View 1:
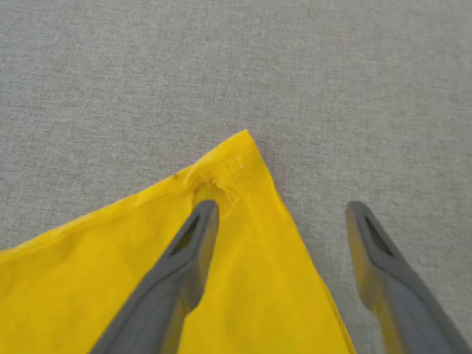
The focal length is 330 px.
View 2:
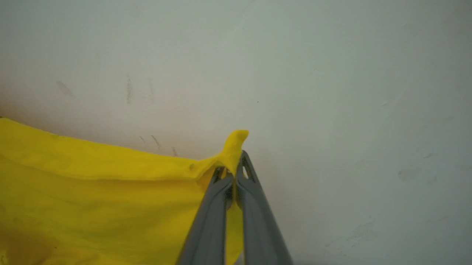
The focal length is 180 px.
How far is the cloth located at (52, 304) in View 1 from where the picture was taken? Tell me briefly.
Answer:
0.157 m, roughly.
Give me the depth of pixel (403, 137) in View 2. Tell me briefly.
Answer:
Estimated at 0.166 m.
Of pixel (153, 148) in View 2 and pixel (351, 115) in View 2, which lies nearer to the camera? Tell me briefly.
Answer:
Pixel (351, 115) in View 2, it seems.
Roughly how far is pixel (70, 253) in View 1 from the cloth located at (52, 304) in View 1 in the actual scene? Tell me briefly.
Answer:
0.022 m or so.
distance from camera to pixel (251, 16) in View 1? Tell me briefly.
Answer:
Approximately 0.215 m.
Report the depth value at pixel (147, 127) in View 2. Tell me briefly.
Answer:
Estimated at 0.178 m.
